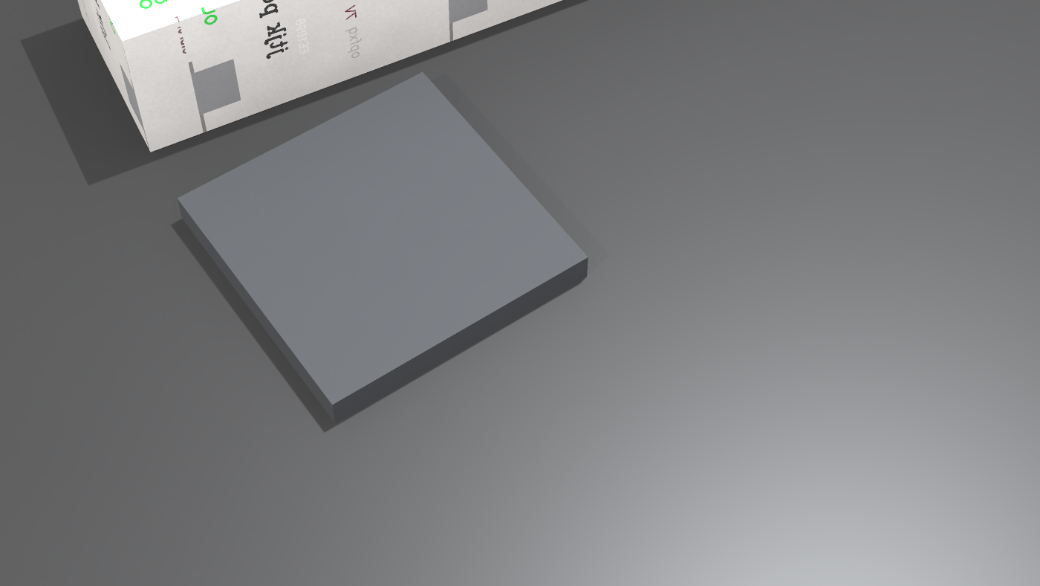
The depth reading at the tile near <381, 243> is 0.390 metres.
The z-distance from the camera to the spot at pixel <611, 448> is 0.369 metres.
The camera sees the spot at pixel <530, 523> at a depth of 0.359 metres.
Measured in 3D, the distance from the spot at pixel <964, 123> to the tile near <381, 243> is 0.141 metres.
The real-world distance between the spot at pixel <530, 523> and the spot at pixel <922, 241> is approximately 0.112 metres.
